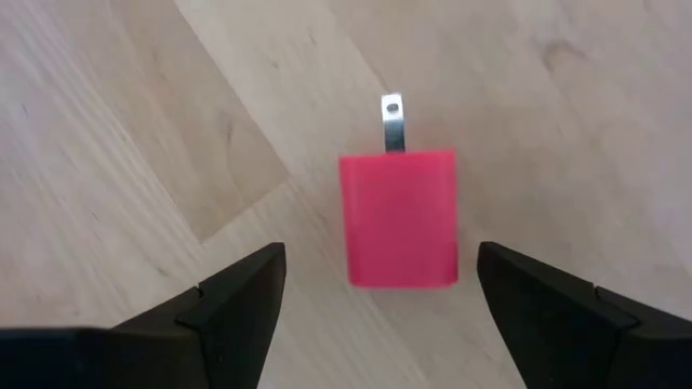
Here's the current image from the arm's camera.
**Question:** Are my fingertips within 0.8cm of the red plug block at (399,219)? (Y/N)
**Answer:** N.

